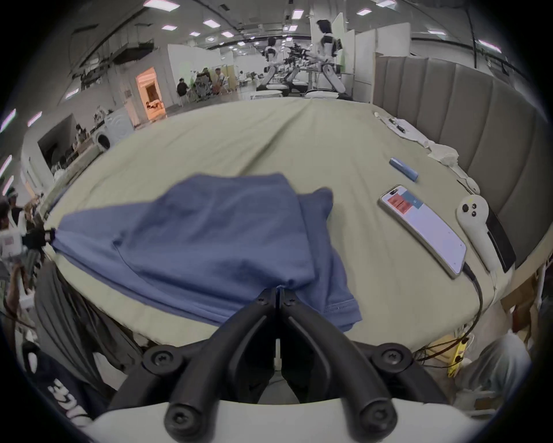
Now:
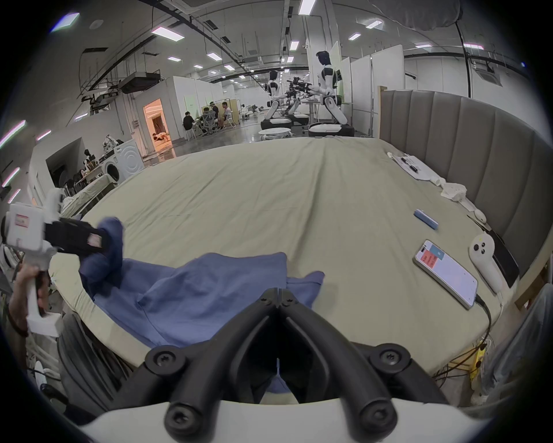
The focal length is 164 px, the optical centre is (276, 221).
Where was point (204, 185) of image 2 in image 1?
[177, 137]
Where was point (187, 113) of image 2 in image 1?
[181, 80]
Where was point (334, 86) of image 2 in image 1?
[334, 55]
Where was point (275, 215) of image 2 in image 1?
[229, 155]
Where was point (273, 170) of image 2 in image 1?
[245, 120]
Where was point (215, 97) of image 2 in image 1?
[212, 63]
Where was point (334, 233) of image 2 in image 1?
[284, 168]
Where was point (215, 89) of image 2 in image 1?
[212, 56]
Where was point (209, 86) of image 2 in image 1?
[206, 53]
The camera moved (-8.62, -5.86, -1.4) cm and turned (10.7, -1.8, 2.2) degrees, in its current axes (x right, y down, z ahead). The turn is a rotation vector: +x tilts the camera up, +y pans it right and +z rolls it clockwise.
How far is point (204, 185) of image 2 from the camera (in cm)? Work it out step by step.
In image 1: (177, 137)
Lens distortion: too large to triangulate
Depth ≈ 51.0 cm
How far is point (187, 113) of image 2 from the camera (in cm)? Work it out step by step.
In image 1: (181, 80)
Lens distortion: too large to triangulate
Depth ≈ 501.5 cm
